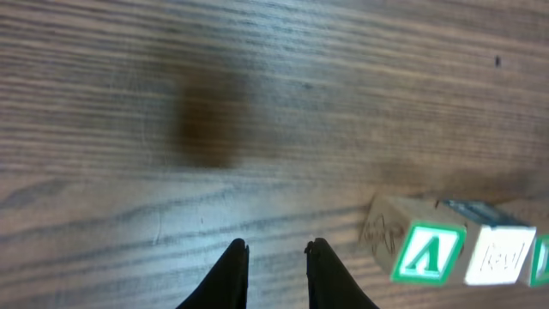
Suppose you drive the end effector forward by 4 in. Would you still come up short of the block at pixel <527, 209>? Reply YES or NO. NO
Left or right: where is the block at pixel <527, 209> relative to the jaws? right
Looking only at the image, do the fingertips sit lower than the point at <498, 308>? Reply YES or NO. NO
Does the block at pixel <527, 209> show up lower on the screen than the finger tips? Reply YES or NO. NO
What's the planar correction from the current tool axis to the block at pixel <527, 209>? right: 6.0 in, down: 1.2 in
